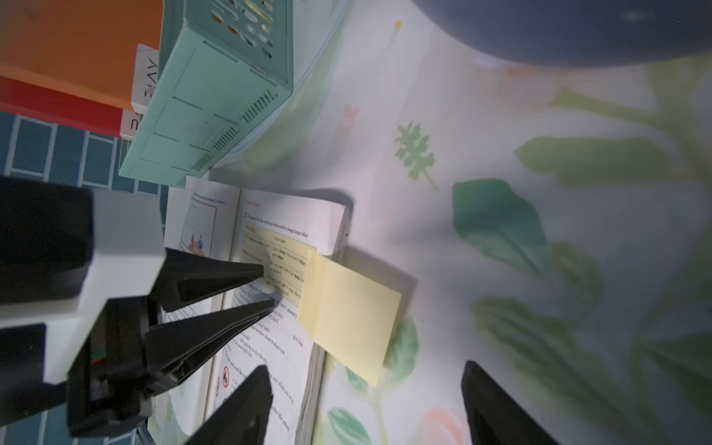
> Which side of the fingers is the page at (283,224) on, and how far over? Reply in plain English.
Roughly 6.5 cm to the left.
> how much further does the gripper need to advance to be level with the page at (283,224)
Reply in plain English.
Around 12.8 cm forward.
